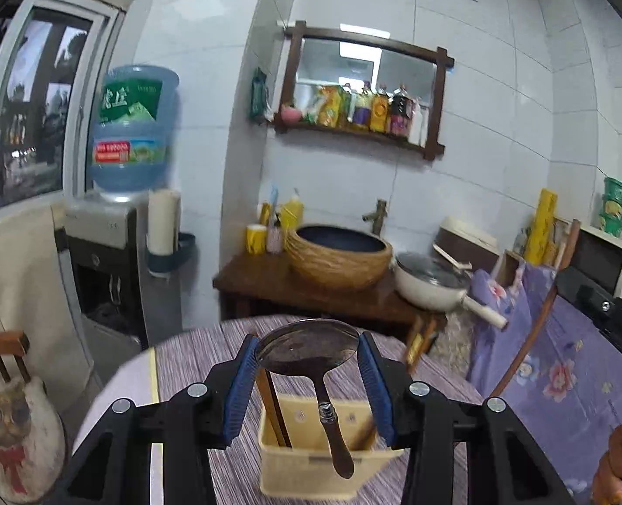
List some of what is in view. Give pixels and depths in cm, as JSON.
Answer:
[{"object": "striped bench", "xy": [203, 353], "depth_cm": 49.0}, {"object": "metal spoon", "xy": [307, 353], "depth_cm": 10.4}, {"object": "cream utensil holder", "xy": [307, 471], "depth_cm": 20.9}]

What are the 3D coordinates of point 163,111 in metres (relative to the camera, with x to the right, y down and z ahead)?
(-0.430, -0.424, 0.623)

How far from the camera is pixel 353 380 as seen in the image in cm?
49.1

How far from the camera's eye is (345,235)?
1.107 metres

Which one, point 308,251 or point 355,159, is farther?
point 355,159

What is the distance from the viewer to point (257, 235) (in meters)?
1.080

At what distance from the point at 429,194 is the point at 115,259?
123.6cm

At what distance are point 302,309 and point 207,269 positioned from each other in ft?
1.206

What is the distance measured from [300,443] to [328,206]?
40.28 inches

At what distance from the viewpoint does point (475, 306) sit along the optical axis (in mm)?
705

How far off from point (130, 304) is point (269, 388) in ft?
2.161

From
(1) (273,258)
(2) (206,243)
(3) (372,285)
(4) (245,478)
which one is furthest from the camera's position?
(1) (273,258)

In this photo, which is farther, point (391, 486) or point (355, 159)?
point (355, 159)

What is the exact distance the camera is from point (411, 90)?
979 millimetres

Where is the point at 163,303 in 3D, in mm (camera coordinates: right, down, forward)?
(-512, 168, 814)

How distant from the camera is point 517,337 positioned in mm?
758

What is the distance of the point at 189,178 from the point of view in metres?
0.802

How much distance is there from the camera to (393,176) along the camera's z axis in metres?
1.121
